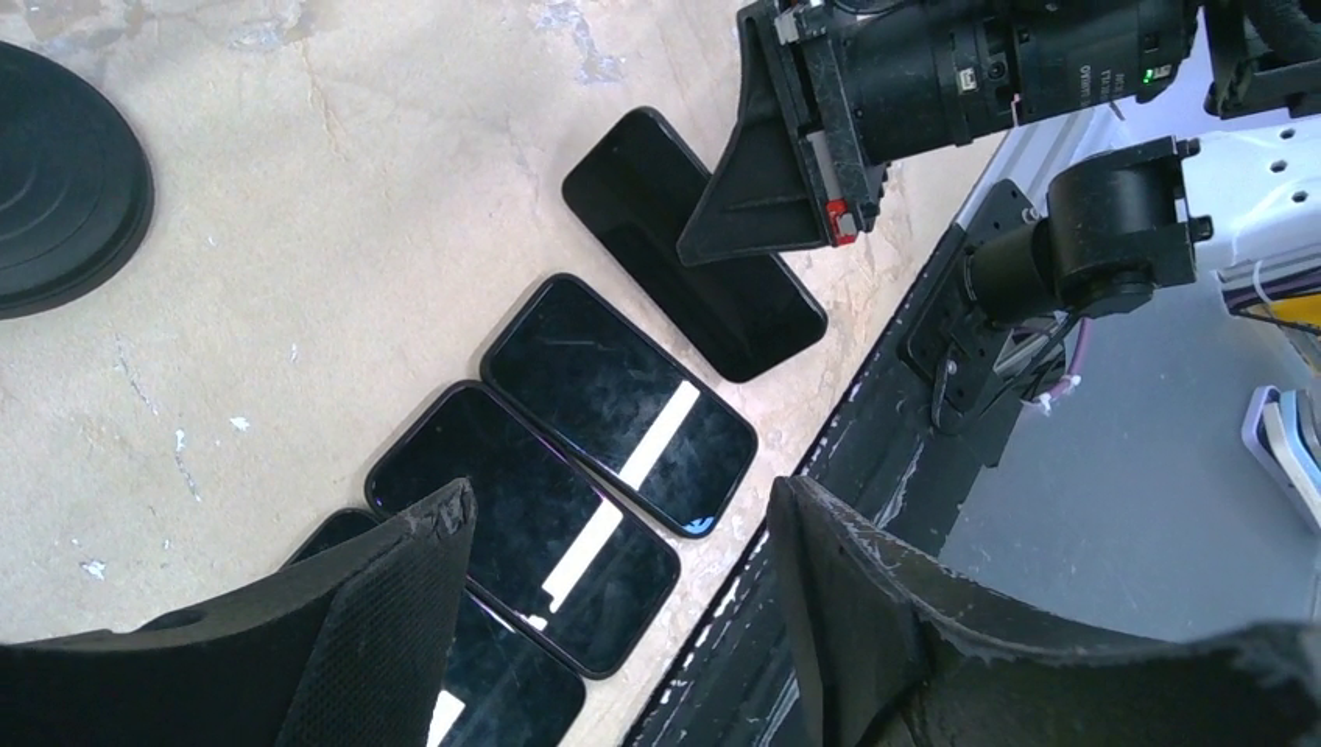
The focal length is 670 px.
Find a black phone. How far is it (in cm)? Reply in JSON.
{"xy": [740, 307], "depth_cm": 36.4}
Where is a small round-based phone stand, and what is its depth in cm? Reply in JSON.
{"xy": [75, 171], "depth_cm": 26.0}
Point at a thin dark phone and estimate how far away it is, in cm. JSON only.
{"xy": [511, 696], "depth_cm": 30.1}
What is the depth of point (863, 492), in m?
0.417
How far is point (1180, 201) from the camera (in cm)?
35.2
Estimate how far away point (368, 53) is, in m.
0.335
